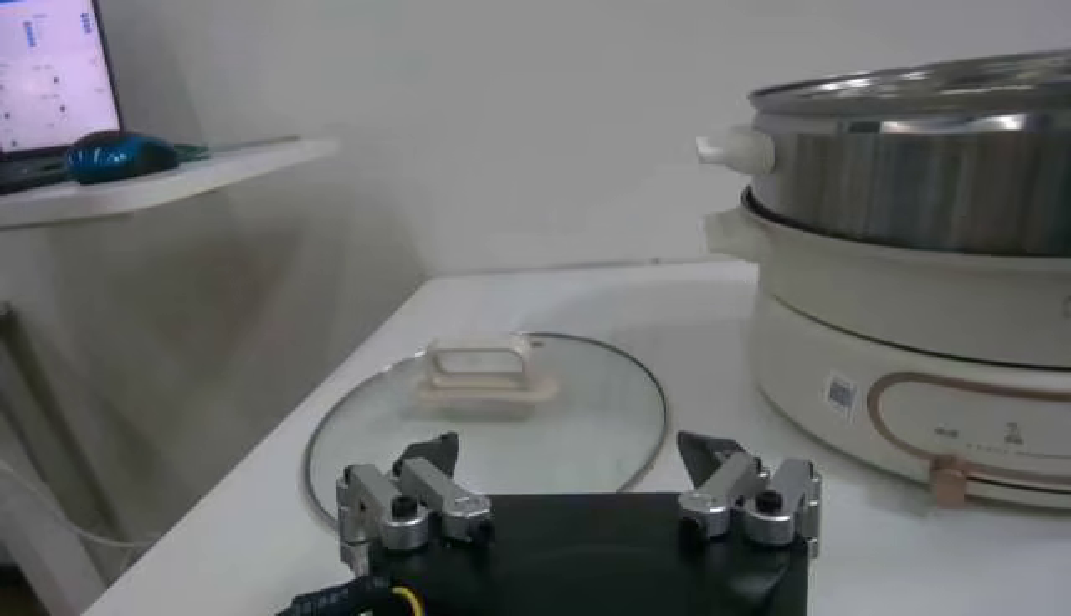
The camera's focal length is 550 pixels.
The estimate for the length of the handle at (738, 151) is 48 millimeters.
